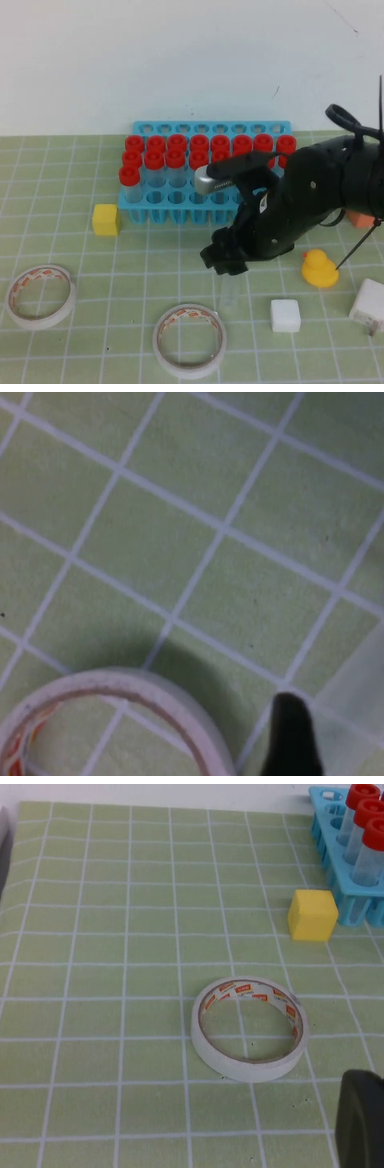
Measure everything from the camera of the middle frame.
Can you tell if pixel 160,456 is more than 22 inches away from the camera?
no
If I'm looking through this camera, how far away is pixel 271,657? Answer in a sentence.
It's roughly 8.3 inches from the lens.
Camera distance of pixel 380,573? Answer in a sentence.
It's roughly 8.1 inches from the lens.
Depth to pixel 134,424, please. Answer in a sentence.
The camera is 9.0 inches from pixel 134,424.
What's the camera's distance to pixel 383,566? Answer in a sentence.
Its depth is about 8.1 inches.
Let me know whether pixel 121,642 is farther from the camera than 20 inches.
no
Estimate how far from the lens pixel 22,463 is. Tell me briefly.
9.3 inches from the camera.
